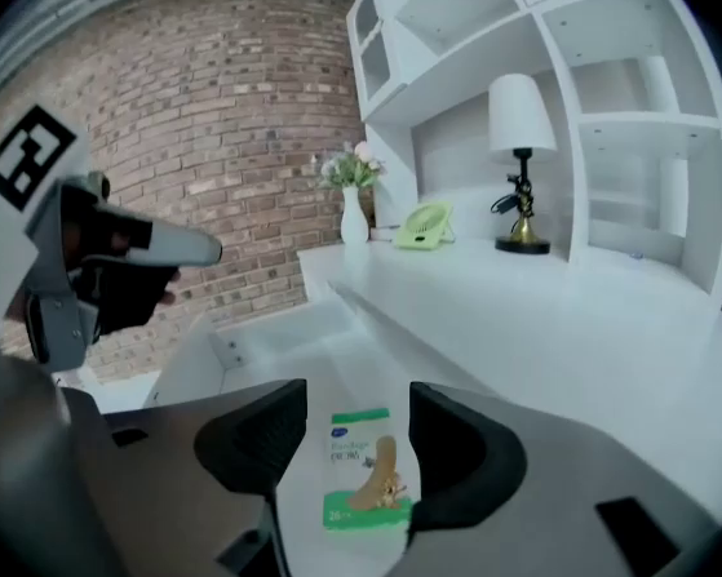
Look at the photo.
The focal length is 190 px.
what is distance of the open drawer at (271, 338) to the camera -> around 34 centimetres
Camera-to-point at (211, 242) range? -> around 13 centimetres
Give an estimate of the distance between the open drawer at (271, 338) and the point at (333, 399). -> around 17 centimetres
